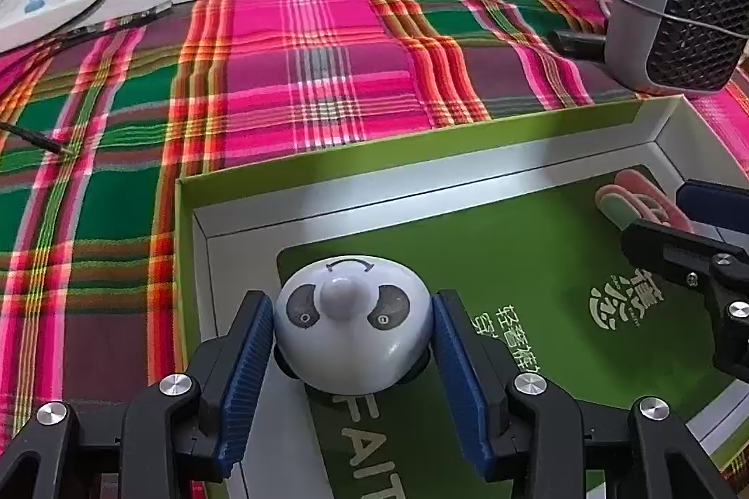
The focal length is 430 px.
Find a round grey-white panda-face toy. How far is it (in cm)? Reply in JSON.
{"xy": [351, 319], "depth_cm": 10.7}
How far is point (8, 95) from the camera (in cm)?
22.3
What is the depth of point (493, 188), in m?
0.17
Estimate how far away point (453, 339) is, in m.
0.09
